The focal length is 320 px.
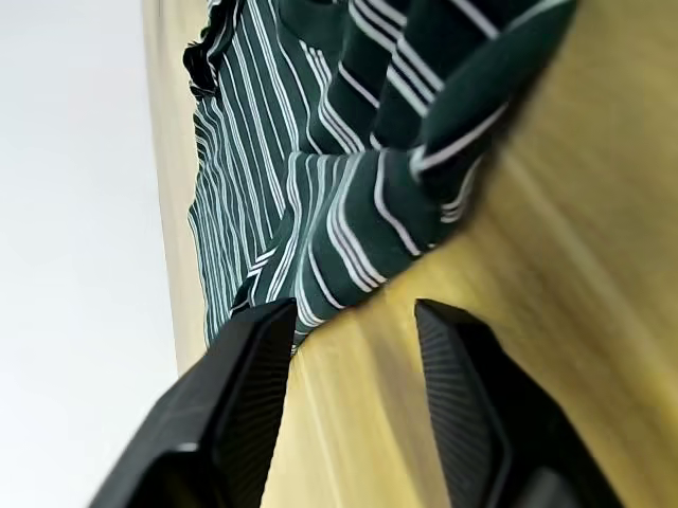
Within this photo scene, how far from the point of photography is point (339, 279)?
0.420 feet

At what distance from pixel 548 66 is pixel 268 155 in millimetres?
176

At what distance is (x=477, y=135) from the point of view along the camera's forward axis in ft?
0.262

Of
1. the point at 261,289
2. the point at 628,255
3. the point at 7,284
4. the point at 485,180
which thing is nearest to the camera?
the point at 628,255

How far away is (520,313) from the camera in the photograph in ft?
0.271

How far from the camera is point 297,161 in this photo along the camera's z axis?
17.5 cm

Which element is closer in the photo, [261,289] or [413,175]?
[413,175]

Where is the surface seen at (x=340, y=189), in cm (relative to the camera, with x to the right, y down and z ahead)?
(-0.1, -3.1, 11.8)

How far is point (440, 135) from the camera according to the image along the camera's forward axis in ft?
0.262

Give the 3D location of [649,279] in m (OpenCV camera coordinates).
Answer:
(0.059, 0.001, 0.062)

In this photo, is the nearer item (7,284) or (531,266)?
(531,266)

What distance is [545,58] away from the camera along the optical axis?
0.243ft

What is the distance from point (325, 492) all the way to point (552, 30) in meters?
0.202

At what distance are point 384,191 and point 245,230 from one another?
0.185 metres

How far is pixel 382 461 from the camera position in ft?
0.430

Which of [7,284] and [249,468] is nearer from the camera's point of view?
[249,468]

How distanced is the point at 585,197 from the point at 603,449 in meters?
0.055

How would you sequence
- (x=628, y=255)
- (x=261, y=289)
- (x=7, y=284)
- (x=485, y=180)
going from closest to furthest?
(x=628, y=255) < (x=485, y=180) < (x=261, y=289) < (x=7, y=284)

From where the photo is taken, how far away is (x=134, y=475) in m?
0.050

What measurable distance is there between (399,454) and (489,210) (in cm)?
9.5

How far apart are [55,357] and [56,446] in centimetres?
16.3

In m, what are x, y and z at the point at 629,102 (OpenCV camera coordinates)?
(0.056, -0.034, 0.062)

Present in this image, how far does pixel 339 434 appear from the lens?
157 mm
